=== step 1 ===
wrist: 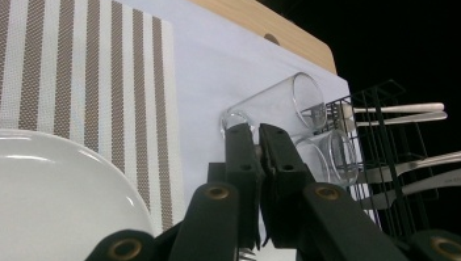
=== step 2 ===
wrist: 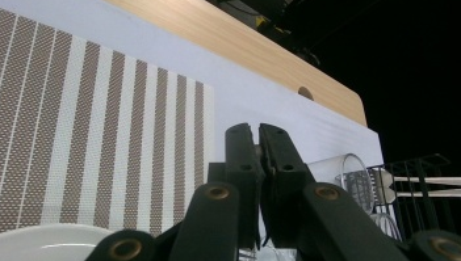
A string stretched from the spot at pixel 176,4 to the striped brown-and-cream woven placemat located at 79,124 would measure 21.2 centimeters.
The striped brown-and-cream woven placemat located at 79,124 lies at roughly 22.0 centimeters from the camera.
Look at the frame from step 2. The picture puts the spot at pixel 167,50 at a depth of 30.2 centimeters.
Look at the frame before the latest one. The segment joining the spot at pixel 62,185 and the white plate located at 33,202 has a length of 2.1 centimeters.
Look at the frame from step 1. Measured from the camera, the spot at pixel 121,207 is 23.2 centimeters away.
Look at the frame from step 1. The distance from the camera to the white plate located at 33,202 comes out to 19.8 centimeters.
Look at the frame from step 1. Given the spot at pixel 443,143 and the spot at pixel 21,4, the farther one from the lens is the spot at pixel 443,143.
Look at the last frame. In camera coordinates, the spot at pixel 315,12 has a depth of 159.4 centimeters.
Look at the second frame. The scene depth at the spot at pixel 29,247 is 16.9 centimeters.
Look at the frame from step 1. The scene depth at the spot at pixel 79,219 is 21.5 centimeters.
